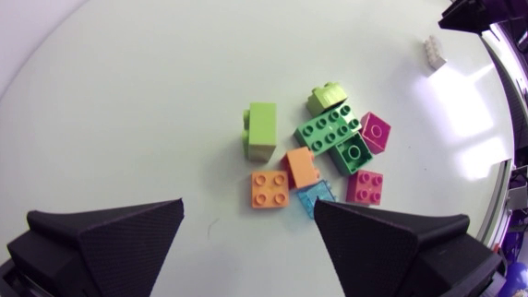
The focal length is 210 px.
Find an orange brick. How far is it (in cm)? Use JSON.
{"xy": [270, 181], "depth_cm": 17.5}
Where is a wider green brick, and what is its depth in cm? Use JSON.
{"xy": [335, 124], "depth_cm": 18.8}
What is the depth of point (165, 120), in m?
0.210
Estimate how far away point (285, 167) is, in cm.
18.3
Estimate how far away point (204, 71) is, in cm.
22.3
